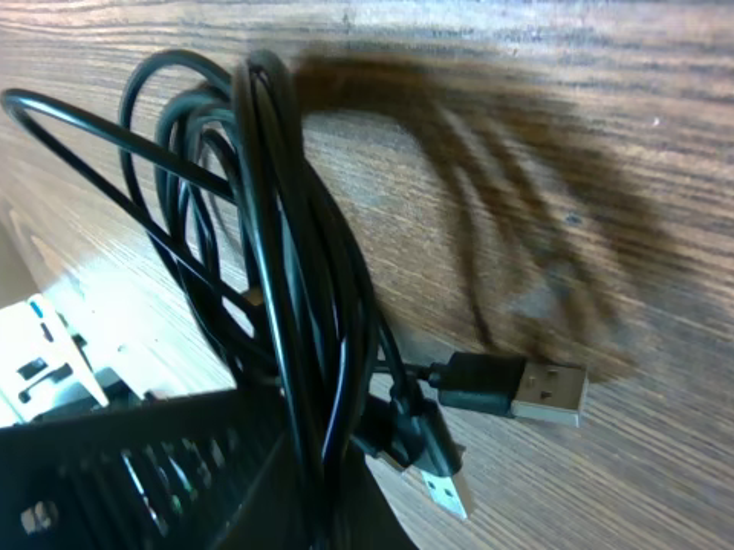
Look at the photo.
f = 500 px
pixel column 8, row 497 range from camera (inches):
4
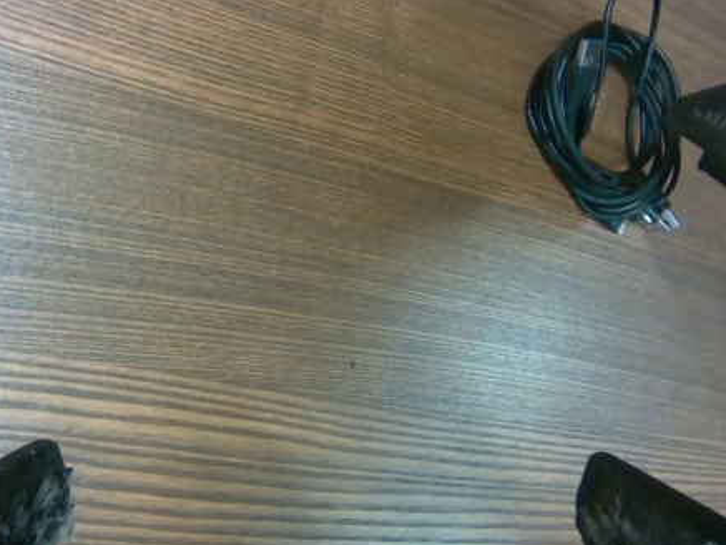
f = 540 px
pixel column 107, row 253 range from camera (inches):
9
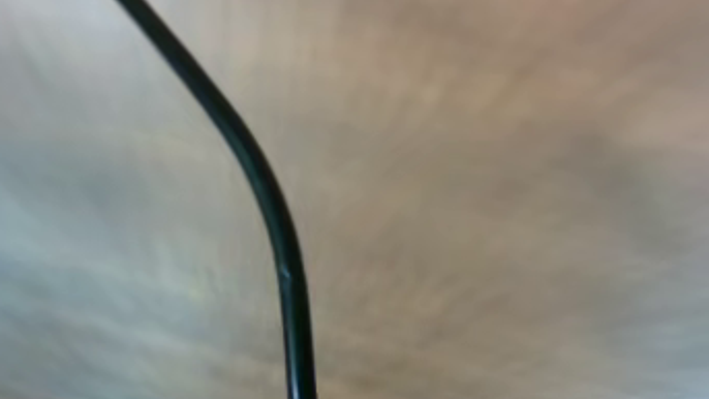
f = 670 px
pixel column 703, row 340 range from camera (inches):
6
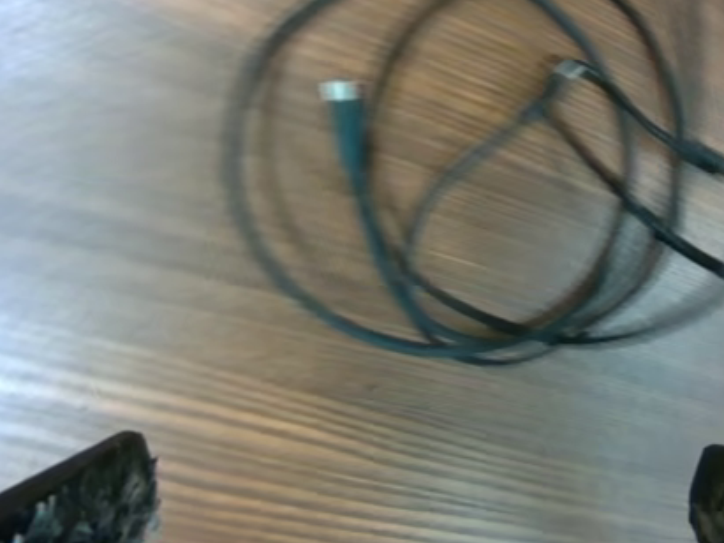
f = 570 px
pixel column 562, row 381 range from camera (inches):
10
